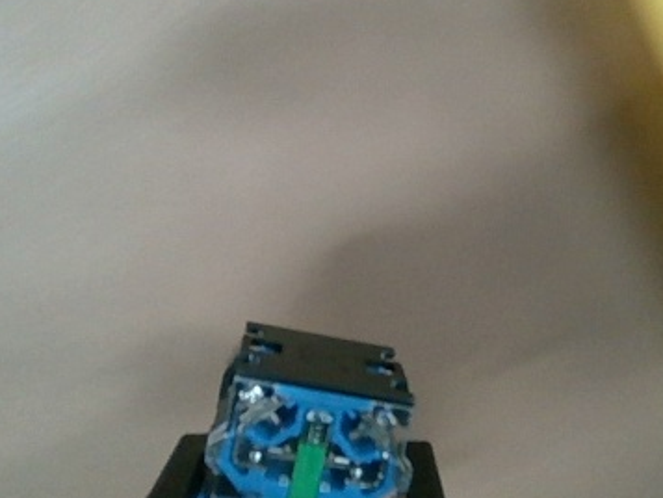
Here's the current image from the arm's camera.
Input: For this image, determine the depth of pixel (192, 77).
Output: Pixel (192, 77) sits about 7 inches away.
Input: Based on this photo, what's the distance between pixel (6, 378) and pixel (192, 77)?
Output: roughly 4 inches
Input: distance pixel (374, 184) and pixel (559, 99)
Output: Somewhere around 2 inches.
Input: Distance of pixel (290, 406) relative to pixel (496, 117)?
Output: About 4 inches, straight-line.
Input: Compute the depth of pixel (290, 406) in camera coordinates.
Output: Depth: 5 inches.
Input: Depth of pixel (205, 95) from the viewer?
Output: Around 8 inches.
Input: Given 5.4 inches, is pixel (374, 184) nearer the camera than that? True or false?
Output: false
